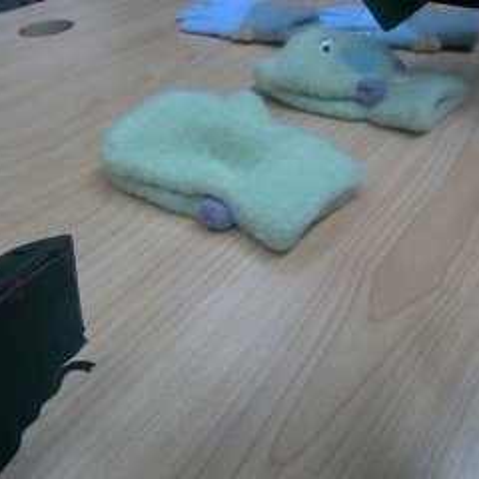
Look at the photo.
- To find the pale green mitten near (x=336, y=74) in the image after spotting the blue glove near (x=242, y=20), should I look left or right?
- Right
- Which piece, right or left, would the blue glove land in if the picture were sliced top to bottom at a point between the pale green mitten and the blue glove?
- Left
